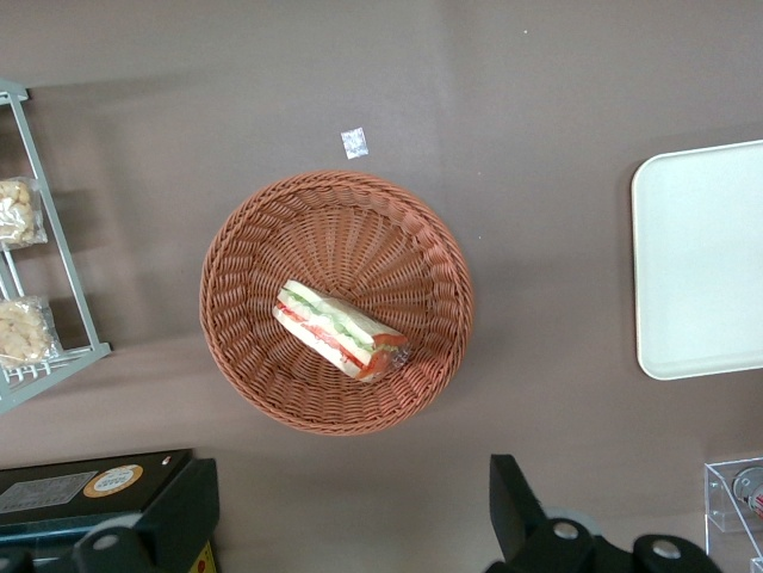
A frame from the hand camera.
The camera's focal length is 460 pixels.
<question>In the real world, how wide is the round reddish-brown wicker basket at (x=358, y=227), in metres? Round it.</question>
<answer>0.29 metres</answer>
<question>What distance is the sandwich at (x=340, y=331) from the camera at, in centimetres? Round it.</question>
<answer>45 centimetres</answer>
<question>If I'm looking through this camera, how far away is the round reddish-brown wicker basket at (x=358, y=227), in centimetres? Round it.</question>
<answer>52 centimetres</answer>
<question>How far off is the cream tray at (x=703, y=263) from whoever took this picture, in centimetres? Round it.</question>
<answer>53 centimetres</answer>
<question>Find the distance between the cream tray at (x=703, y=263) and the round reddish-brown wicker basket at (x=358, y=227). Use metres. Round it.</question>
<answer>0.40 metres</answer>
